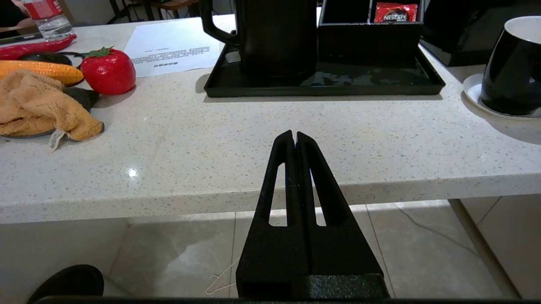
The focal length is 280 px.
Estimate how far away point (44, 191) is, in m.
0.32
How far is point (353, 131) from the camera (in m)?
0.35
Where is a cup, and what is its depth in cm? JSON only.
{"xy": [509, 67], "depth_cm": 31.8}
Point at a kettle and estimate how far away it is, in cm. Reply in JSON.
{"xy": [274, 38], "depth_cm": 41.3}
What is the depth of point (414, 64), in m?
0.46
